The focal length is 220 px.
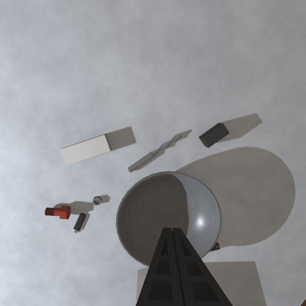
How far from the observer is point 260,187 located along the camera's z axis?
1.505ft

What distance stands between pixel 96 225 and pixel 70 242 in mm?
67

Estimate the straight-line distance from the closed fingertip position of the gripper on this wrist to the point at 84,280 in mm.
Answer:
451

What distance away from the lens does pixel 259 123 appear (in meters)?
0.43

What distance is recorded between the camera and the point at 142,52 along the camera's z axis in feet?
1.33

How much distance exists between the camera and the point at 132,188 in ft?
1.27

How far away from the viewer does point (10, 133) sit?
425 mm

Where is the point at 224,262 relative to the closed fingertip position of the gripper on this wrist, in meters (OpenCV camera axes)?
(0.144, 0.191, 0.356)

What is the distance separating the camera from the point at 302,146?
0.45 meters

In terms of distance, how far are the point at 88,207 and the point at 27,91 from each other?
24.9 cm

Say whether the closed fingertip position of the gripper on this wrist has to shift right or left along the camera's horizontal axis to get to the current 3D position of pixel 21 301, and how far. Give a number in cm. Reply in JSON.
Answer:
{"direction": "left", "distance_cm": 29.9}

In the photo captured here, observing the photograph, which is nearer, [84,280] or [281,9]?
[281,9]

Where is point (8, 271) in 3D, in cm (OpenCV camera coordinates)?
(-30.8, 25.3, 47.9)

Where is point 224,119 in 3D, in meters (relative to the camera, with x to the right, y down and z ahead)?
(0.137, -0.063, 0.431)

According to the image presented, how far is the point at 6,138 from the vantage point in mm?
426

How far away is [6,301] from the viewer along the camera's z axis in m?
0.49

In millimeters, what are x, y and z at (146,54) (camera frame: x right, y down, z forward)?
(-12, -177, 405)

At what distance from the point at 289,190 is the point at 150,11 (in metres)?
0.44

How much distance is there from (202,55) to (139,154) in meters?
0.21

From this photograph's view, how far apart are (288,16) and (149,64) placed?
0.26 metres

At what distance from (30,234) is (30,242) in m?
0.02

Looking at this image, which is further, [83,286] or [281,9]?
[83,286]

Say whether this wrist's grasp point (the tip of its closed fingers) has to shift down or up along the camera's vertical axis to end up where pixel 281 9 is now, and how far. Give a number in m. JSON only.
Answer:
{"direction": "up", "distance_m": 0.303}

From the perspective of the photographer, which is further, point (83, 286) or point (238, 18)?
point (83, 286)

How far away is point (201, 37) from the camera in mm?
402
